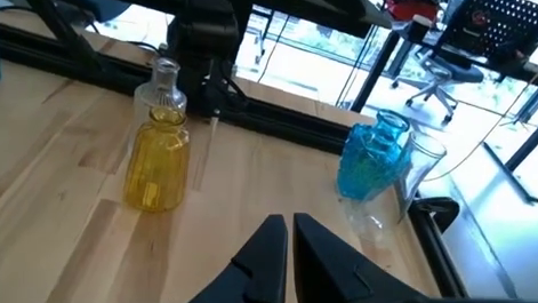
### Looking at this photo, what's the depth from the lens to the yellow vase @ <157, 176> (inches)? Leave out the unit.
14.9

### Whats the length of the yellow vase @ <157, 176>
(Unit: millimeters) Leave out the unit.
112

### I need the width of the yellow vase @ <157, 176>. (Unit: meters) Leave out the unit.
0.056

